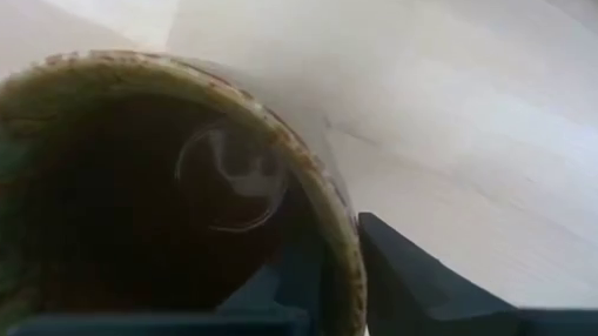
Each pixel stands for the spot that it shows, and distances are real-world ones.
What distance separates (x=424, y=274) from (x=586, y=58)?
6.43 inches

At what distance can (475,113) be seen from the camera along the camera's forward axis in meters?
0.18

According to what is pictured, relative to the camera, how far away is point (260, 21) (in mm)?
184

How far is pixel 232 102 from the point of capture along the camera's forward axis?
80 mm

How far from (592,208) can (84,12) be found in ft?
0.89

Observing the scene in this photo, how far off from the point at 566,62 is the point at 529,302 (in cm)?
12.2

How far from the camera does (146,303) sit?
13.4 cm

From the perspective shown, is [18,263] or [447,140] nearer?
[18,263]

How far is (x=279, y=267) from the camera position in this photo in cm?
7.3

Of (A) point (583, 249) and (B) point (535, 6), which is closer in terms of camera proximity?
(B) point (535, 6)

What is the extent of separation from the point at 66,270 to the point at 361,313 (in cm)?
9.4

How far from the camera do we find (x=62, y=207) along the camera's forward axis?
0.12 m

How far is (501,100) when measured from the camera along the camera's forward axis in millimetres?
179

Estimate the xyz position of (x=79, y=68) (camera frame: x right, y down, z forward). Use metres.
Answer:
(-0.046, -0.021, 0.081)

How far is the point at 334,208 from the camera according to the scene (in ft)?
0.26

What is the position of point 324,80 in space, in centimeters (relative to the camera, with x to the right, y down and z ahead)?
(1.3, -4.2, 18.7)

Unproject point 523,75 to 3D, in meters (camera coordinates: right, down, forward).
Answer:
(0.104, -0.043, 0.176)

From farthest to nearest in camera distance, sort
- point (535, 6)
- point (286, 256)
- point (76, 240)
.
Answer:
point (535, 6), point (76, 240), point (286, 256)

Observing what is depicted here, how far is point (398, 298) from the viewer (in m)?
0.07

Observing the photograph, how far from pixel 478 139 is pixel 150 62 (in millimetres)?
156

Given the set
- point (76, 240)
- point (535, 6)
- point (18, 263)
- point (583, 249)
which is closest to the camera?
point (18, 263)

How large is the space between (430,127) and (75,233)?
0.16 m

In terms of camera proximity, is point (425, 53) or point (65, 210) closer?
point (65, 210)
